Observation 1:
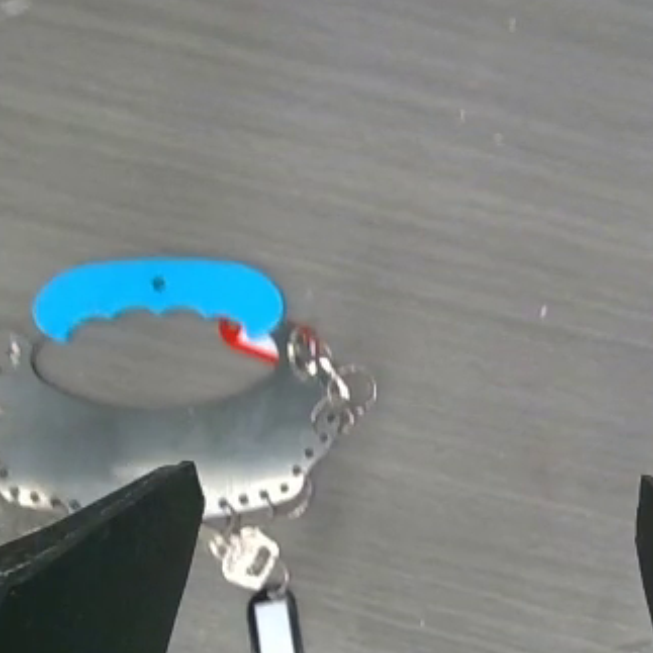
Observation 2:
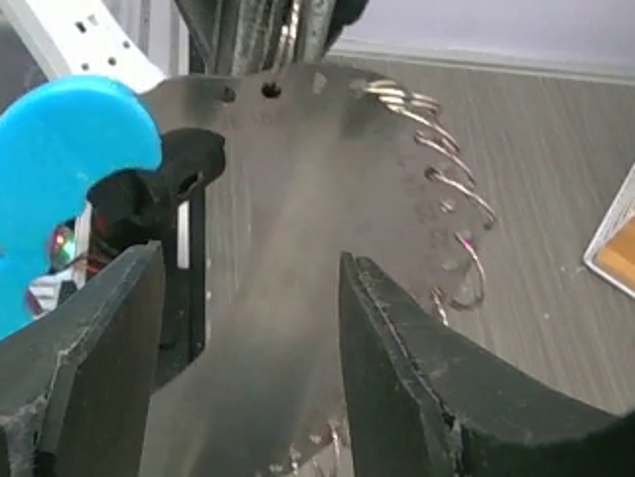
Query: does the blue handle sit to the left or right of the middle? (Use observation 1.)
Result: left
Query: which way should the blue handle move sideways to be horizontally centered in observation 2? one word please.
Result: right
